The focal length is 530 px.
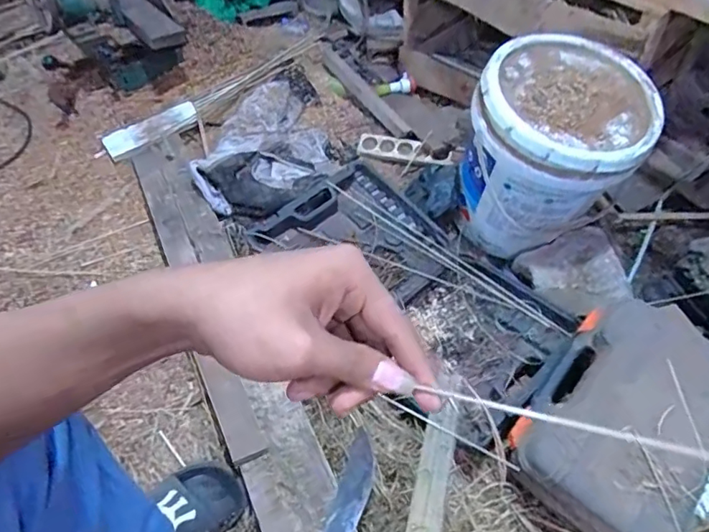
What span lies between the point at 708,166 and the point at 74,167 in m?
1.480

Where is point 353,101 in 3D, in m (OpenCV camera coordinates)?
(-0.004, -0.455, 1.480)

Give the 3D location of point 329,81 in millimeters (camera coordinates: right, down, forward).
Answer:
(-69, -509, 1474)

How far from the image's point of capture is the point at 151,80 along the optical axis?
132.6cm

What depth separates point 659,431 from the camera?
0.723 m

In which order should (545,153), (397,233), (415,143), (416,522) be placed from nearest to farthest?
(416,522) < (545,153) < (397,233) < (415,143)

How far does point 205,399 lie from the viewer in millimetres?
864

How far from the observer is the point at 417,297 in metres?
1.013

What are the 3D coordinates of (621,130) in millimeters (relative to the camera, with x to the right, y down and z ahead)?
(446, -226, 898)

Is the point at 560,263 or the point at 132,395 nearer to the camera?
the point at 132,395

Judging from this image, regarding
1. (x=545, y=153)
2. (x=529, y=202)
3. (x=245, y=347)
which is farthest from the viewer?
(x=529, y=202)

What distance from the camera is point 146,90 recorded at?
132.8cm

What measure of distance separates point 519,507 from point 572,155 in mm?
550

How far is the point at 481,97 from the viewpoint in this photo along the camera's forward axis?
0.917 metres

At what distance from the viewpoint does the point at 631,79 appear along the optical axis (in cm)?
95.1

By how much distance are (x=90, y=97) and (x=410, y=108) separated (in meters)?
0.833

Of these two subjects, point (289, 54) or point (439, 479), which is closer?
point (439, 479)

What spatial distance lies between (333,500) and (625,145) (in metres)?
0.722

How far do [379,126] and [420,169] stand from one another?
0.194 m

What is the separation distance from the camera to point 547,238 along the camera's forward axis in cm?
105.7

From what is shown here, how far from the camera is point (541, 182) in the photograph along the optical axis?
907 millimetres

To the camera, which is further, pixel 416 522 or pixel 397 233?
pixel 397 233

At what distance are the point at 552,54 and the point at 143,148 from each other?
0.887 metres
